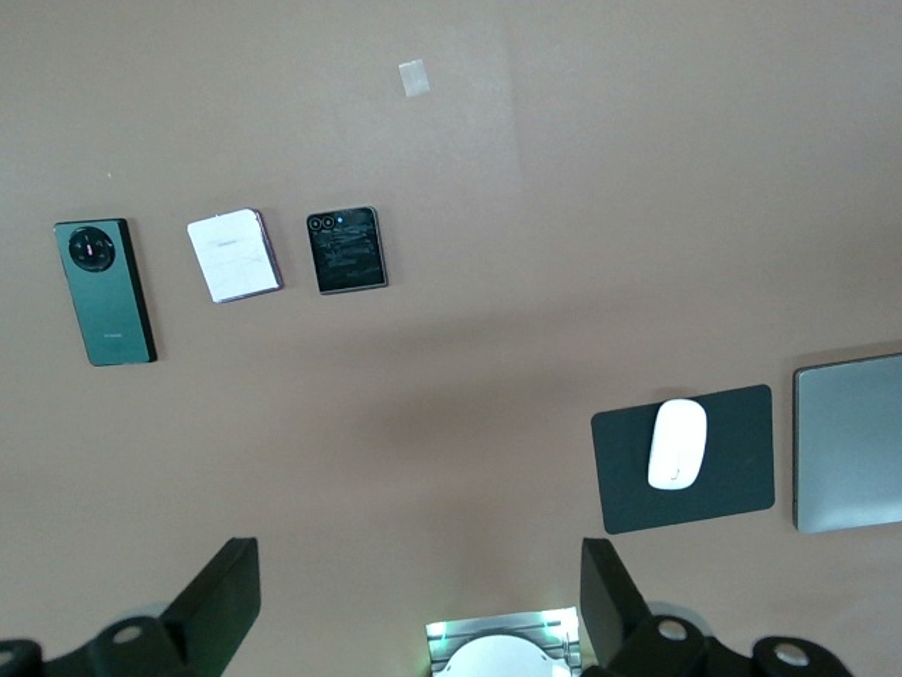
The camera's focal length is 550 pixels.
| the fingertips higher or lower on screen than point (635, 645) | Higher |
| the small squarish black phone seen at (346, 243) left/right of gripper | Left |
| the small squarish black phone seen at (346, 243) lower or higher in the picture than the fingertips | Higher |
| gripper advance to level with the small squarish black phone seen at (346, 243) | 416 mm |
